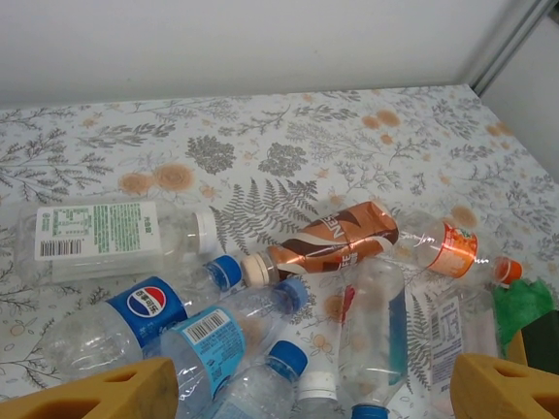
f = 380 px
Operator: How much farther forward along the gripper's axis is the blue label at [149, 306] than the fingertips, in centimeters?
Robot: about 16.0 centimeters
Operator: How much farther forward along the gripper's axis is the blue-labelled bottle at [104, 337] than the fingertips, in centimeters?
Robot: about 13.7 centimeters
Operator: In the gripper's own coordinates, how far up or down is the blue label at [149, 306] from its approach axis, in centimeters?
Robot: 9.8 centimeters down
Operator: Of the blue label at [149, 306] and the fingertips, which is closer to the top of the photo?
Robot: the blue label at [149, 306]
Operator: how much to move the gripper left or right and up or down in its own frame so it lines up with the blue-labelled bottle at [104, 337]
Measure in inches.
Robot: 5.7 inches to the left, 4.2 inches down
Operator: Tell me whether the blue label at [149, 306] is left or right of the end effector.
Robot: left
